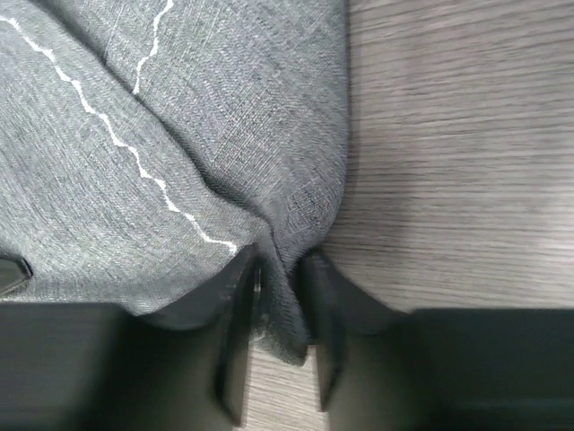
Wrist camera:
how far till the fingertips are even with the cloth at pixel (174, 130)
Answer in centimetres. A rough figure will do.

4 centimetres.

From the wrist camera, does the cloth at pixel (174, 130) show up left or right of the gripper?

Left.

